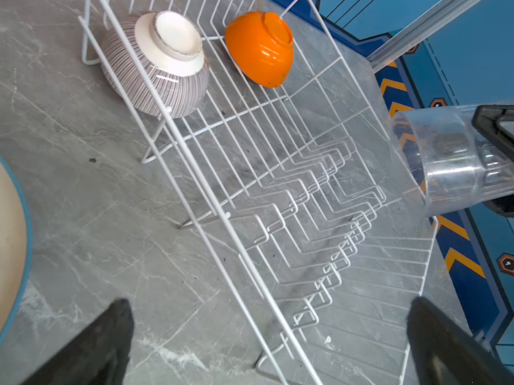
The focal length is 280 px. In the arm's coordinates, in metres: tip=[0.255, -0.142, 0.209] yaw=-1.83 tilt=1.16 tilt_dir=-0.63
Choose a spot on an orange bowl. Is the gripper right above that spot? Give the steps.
Orange bowl: pixel (259, 37)
Spot straight below the gripper: (107, 333)
Error right in the image ≈ 0.083 m
Error up in the image ≈ 0.331 m
Image right, in the arm's axes = (cos(yaw), sin(yaw)) = (cos(-1.83), sin(-1.83)) = (-0.256, -0.967)
Image up, in the arm's axes = (-sin(yaw), cos(yaw)) = (0.967, -0.256)
Move = error right · image right + error up · image up = 0.083 · (-0.256, -0.967) + 0.331 · (0.967, -0.256) = (0.299, -0.165) m
Goal = tip + move = (0.255, -0.142) + (0.299, -0.165) = (0.554, -0.307) m
Distance to move = √(0.299² + (-0.165)²) = 0.342 m
Lined up (within 0.02 m)? 0.342 ≥ 0.02, so no
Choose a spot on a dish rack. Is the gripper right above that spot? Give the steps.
Dish rack: pixel (321, 216)
Spot straight below the gripper: (107, 333)
Error right in the image ≈ 0.264 m
Error up in the image ≈ 0.150 m
Image right, in the arm's axes = (cos(yaw), sin(yaw)) = (cos(-1.83), sin(-1.83)) = (-0.256, -0.967)
Image up, in the arm's axes = (-sin(yaw), cos(yaw)) = (0.967, -0.256)
Move = error right · image right + error up · image up = 0.264 · (-0.256, -0.967) + 0.150 · (0.967, -0.256) = (0.077, -0.294) m
Goal = tip + move = (0.255, -0.142) + (0.077, -0.294) = (0.332, -0.436) m
Distance to move = √(0.077² + (-0.294)²) = 0.304 m
Lined up (within 0.02 m)? 0.304 ≥ 0.02, so no
